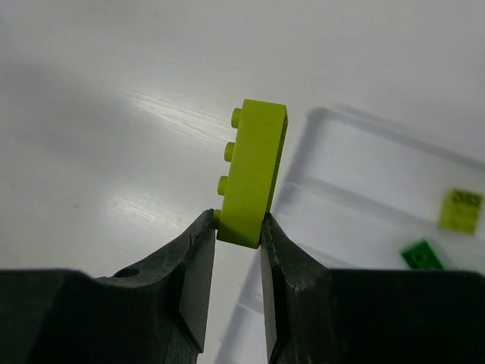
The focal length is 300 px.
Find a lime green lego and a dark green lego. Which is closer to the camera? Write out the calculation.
Lime green lego: pixel (246, 189), depth ≈ 13.1 cm
Dark green lego: pixel (420, 257), depth ≈ 33.3 cm
Compare the depths: 13.1 < 33.3
Closer: lime green lego
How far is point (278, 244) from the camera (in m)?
0.098
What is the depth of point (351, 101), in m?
0.367
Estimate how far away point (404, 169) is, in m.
0.355
